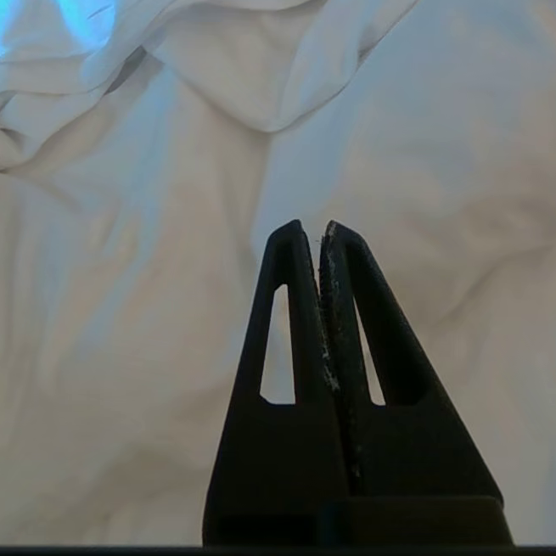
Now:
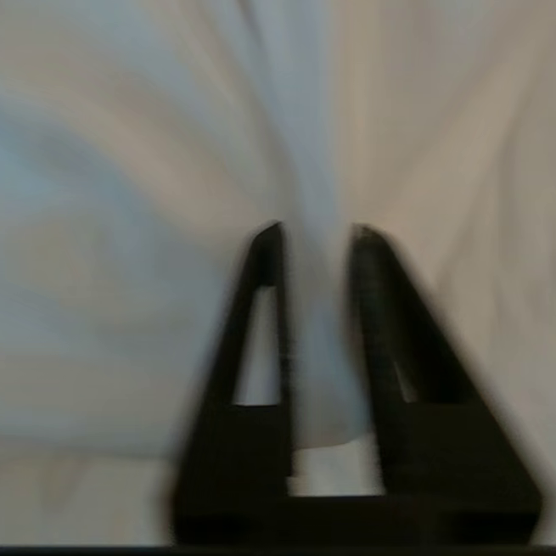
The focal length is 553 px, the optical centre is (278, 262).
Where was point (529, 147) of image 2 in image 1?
out of view
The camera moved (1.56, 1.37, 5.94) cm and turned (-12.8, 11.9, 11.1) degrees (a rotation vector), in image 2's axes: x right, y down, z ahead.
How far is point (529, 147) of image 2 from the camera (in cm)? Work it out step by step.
Match in image 1: out of view, so can't triangulate
Depth ~ 23.9 cm
